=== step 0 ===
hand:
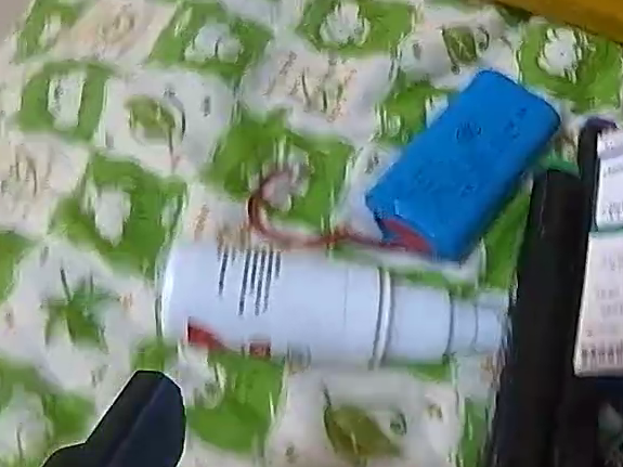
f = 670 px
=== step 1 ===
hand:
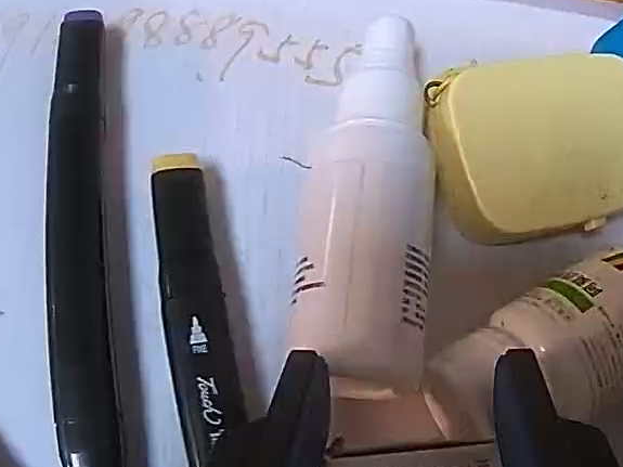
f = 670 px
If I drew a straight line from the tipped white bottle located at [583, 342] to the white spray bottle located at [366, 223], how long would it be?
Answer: 5.0 cm.
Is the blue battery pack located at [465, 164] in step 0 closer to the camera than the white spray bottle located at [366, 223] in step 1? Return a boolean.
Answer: False
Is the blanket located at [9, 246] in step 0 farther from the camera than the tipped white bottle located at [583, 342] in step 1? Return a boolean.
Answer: True
